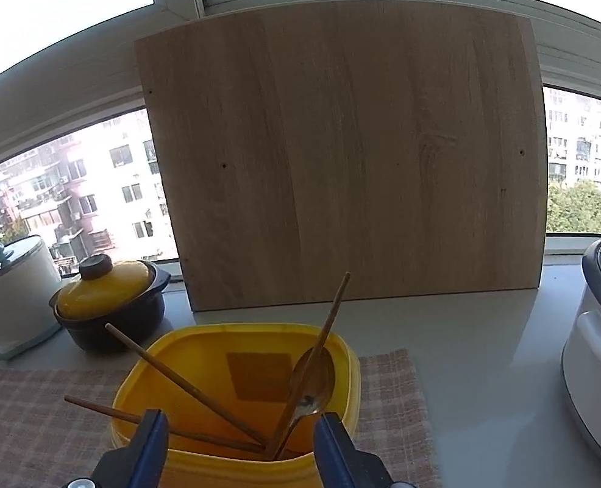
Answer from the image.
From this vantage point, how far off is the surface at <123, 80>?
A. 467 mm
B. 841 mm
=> A
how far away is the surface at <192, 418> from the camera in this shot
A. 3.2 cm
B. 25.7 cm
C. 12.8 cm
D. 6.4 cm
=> B
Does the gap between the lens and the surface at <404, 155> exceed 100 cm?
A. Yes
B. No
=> B
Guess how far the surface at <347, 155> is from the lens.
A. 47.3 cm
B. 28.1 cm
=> A
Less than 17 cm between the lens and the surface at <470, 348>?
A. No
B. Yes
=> A
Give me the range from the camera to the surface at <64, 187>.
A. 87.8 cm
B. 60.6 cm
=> B
